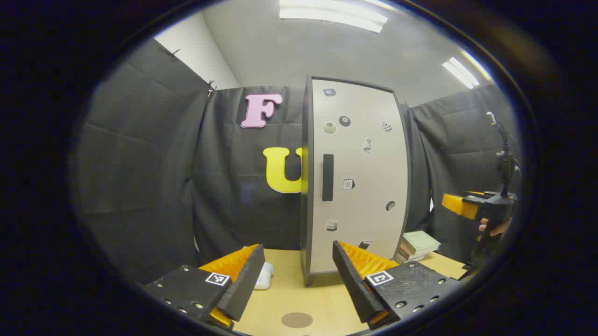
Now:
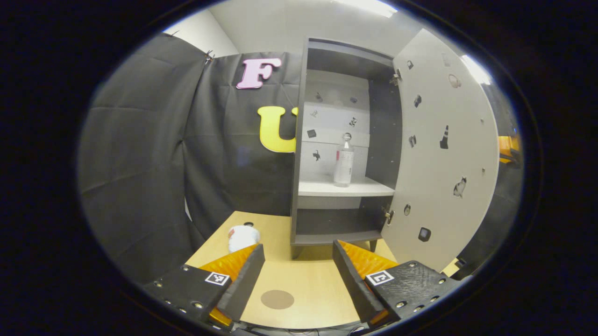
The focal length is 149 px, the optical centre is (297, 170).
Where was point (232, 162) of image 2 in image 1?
[241, 201]
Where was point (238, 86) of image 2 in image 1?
[242, 124]
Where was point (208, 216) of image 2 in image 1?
[217, 252]
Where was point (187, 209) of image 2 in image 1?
[196, 244]
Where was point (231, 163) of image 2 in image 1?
[240, 202]
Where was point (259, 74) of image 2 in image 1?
[262, 112]
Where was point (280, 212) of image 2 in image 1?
[290, 246]
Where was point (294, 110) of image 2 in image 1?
[298, 150]
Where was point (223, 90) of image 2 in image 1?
[227, 128]
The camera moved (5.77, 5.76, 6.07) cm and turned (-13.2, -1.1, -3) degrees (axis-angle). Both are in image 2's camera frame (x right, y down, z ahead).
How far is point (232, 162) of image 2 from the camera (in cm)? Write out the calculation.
In image 1: (241, 201)
Lens distortion: too large to triangulate
Depth ≈ 90.1 cm
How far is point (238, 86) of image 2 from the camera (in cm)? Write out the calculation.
In image 1: (242, 124)
Lens distortion: too large to triangulate
Depth ≈ 84.6 cm
